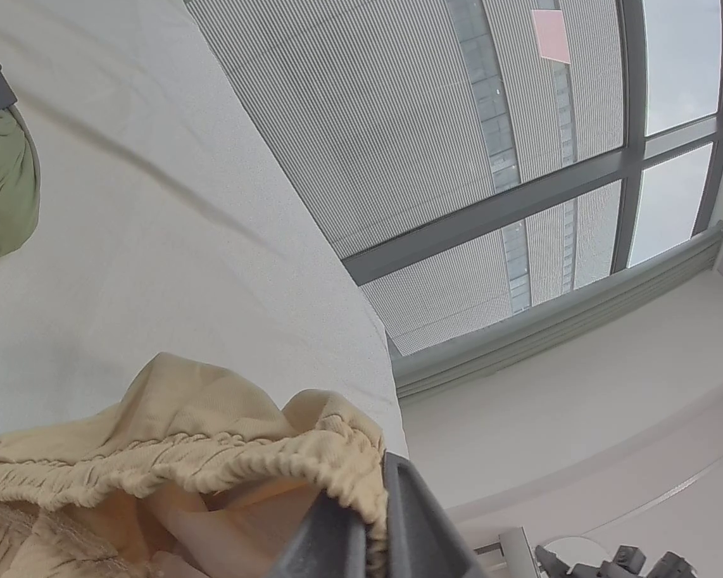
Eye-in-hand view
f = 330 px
Tell me if the surface at <489, 257> is beyond 3 m from the camera.
A: No
B: Yes
A
Tell me if the surface at <462, 268> is beyond 0.7 m from the camera.
A: Yes
B: No
A
Tell me if the surface at <225, 289> is beyond 1 m from the camera.
A: Yes
B: No
B
Tell me if the surface at <606, 335> is beyond 3 m from the camera.
A: No
B: Yes
A
Tell me if the surface at <226, 4> is beyond 0.5 m from the camera.
A: Yes
B: No
A
Tell me if the surface at <413, 282> is beyond 2 m from the camera.
A: Yes
B: No
B
Estimate how far from the lens the surface at <365, 302> is.
A: 2.29 m
B: 1.59 m
C: 3.29 m
D: 4.74 m
B
